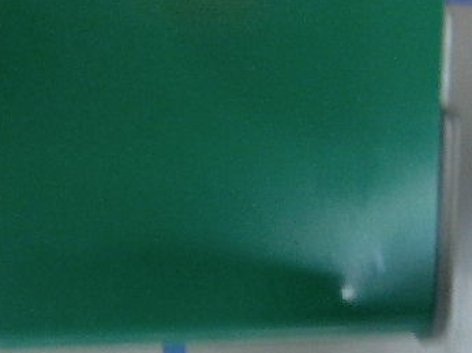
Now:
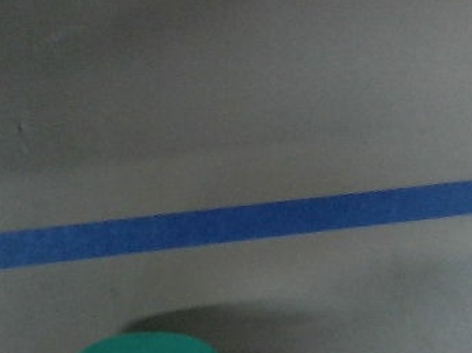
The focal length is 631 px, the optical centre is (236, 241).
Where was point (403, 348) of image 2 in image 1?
out of view
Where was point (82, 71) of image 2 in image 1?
out of view
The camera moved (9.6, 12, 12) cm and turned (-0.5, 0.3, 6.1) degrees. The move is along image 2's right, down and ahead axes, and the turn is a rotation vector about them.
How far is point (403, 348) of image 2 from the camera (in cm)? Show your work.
Same point in image 1: out of view, so can't triangulate
Depth by eye ≈ 18.9 cm
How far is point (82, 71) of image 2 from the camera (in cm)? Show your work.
Same point in image 1: out of view, so can't triangulate
Depth by eye ≈ 16.9 cm
